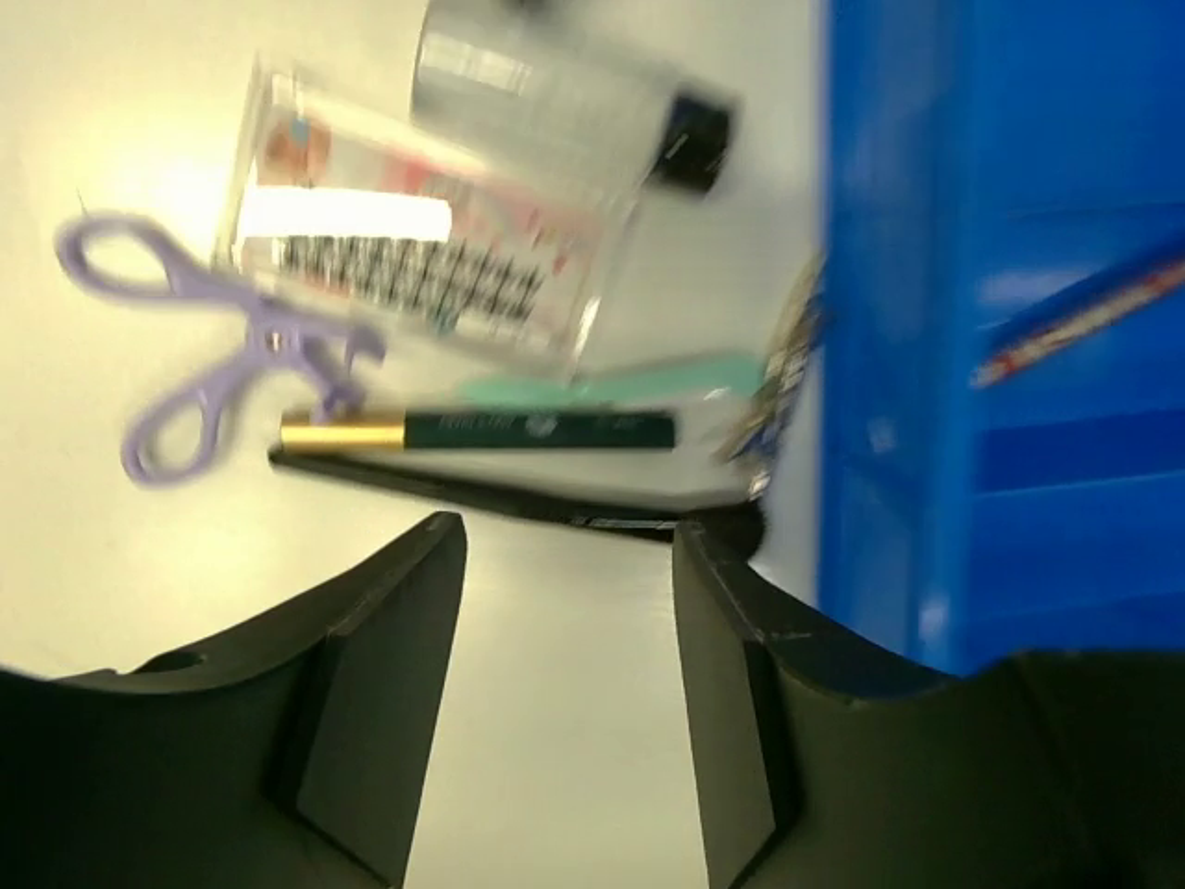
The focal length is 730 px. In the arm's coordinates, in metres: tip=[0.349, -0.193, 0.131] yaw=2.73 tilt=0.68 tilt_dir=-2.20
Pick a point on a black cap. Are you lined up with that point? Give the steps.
Black cap: pixel (693, 145)
Spot straight below the gripper: (526, 438)
Gap right in the image ~ 0.047 m
Gap up in the image ~ 0.089 m
Image right, in the arm's axes = (cos(yaw), sin(yaw)) = (cos(2.73), sin(2.73)) = (-0.916, 0.400)
Image up, in the arm's axes = (-sin(yaw), cos(yaw)) = (-0.400, -0.916)
Move = gap right * image right + gap up * image up = 0.047 * (-0.916, 0.400) + 0.089 * (-0.400, -0.916) = (-0.079, -0.063) m
Goal = tip + move = (0.349, -0.193) + (-0.079, -0.063) = (0.270, -0.256) m
Distance to move = sqrt((-0.079)**2 + (-0.063)**2) = 0.101 m
Lined up (within 0.02 m)? 0.101 >= 0.02, so no
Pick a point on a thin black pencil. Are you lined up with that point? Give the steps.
Thin black pencil: pixel (502, 493)
Spot straight below the gripper: (526, 438)
Gap right in the image ~ -0.008 m
Gap up in the image ~ -0.022 m
Image right, in the arm's axes = (cos(yaw), sin(yaw)) = (cos(2.73), sin(2.73)) = (-0.916, 0.400)
Image up, in the arm's axes = (-sin(yaw), cos(yaw)) = (-0.400, -0.916)
Move = gap right * image right + gap up * image up = -0.008 * (-0.916, 0.400) + (-0.022) * (-0.400, -0.916) = (0.016, 0.017) m
Goal = tip + move = (0.349, -0.193) + (0.016, 0.017) = (0.365, -0.176) m
Distance to move = sqrt(0.016**2 + 0.017**2) = 0.023 m
Lined up (within 0.02 m)? 0.023 >= 0.02, so no
